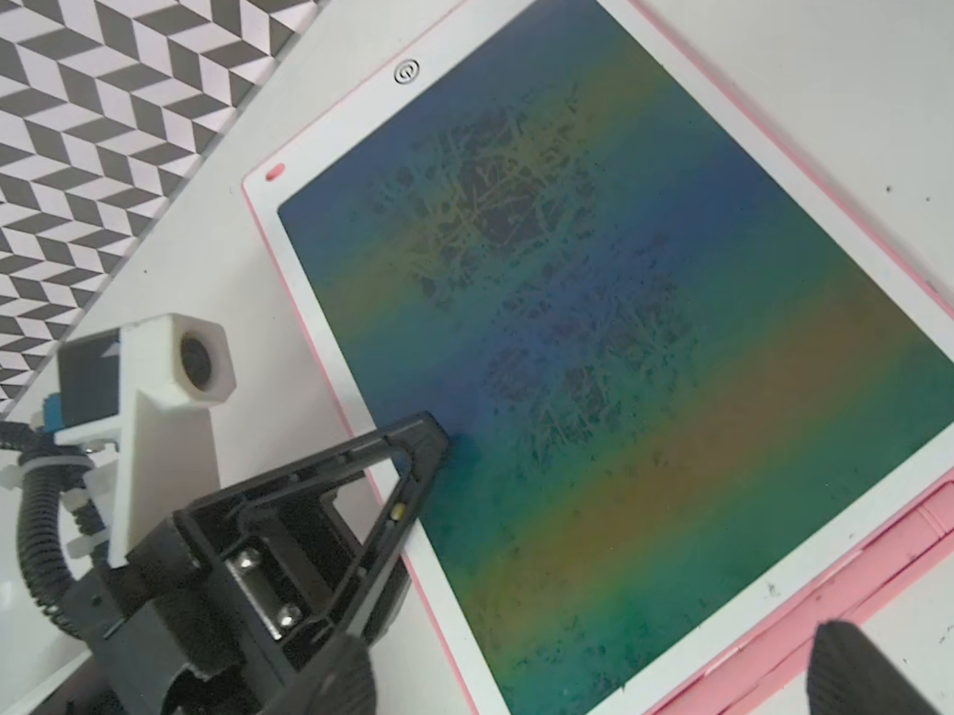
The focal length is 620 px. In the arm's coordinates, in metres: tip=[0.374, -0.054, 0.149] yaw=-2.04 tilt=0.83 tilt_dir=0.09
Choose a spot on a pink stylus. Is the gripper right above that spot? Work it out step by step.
Pink stylus: at (867, 574)
Going straight down, the gripper lands at: (731, 546)
Gap right in the image ~ 0.038 m
Gap up in the image ~ -0.005 m
Image right, in the arm's axes = (cos(yaw), sin(yaw)) = (cos(-2.04), sin(-2.04)) = (-0.452, -0.892)
Image up, in the arm's axes = (-sin(yaw), cos(yaw)) = (0.892, -0.452)
Move = gap right * image right + gap up * image up = 0.038 * (-0.452, -0.892) + (-0.005) * (0.892, -0.452) = (-0.022, -0.032) m
Target = tip + move = (0.374, -0.054) + (-0.022, -0.032) = (0.352, -0.086) m
Distance to move = sqrt((-0.022)**2 + (-0.032)**2) = 0.039 m
Lined up (within 0.02 m)? 0.039 >= 0.02, so no
